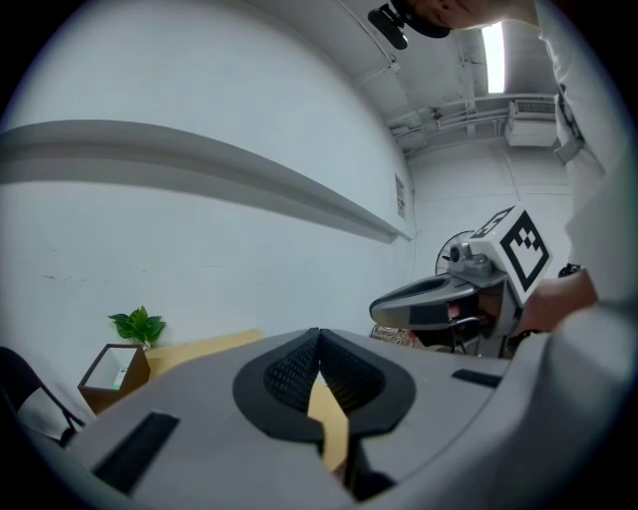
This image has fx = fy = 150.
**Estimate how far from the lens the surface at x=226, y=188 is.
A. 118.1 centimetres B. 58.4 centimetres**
B

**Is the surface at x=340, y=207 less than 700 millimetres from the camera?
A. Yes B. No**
B

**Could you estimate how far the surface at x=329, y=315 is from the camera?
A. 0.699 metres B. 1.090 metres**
B

